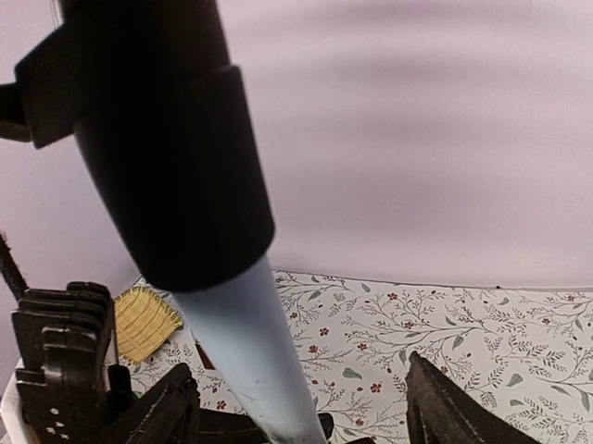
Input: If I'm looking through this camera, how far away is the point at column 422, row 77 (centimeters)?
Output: From the lens, the point at column 422, row 77 is about 40.4 cm away.
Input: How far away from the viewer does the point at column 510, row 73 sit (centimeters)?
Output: From the lens, the point at column 510, row 73 is about 35.0 cm away.
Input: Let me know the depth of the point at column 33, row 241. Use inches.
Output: Relative to the camera, the point at column 33, row 241 sits at a depth of 20.4 in.
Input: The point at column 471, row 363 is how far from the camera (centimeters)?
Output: The point at column 471, row 363 appears at a camera distance of 40.2 cm.
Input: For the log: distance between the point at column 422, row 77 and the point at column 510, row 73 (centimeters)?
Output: The real-world distance between the point at column 422, row 77 and the point at column 510, row 73 is approximately 13.6 cm.
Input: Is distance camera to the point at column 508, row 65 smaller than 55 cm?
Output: Yes.
